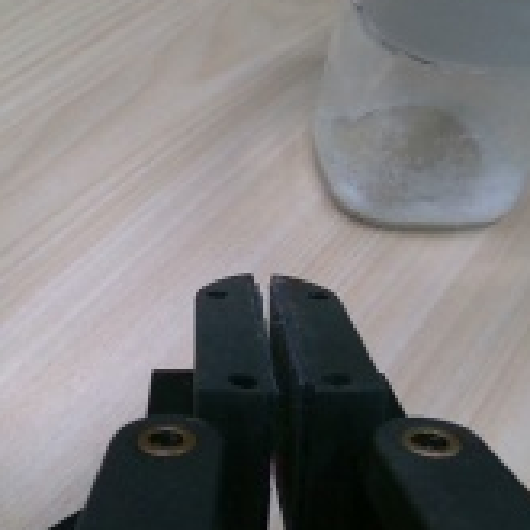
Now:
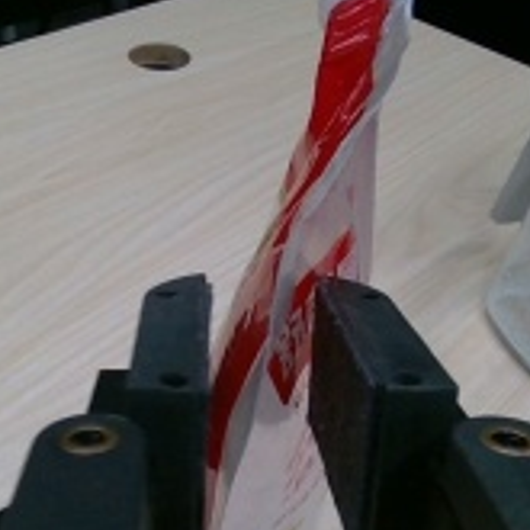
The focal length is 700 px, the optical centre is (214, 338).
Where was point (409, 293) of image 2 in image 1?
[196, 126]
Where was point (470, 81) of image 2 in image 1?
out of view
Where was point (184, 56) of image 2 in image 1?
out of view
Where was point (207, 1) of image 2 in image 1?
out of view
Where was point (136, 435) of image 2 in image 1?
on the gripper
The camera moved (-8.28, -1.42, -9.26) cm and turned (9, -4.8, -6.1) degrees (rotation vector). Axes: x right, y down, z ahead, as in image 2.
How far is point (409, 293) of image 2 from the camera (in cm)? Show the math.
In image 1: (196, 126)
Lens distortion: small
Corrected for the turn = (196, 126) rotated by (-9, 4.8, 6.1) degrees = (271, 243)
Shift in x = 271 - 409 = -138 px
Pixels from centre = 271 - 214 = 57 px
Depth = (focal length * move right - pixels from centre * move ahead) / shift = (700 * (-8.28) - 57 * (-9.26)) / (-138) = (-5796 - (-527.82)) / (-138) = -5268.18 / (-138) = 38.2 cm
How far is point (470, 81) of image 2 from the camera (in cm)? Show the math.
In image 1: out of view, so can't triangulate
Estimated depth ~ 56.4 cm
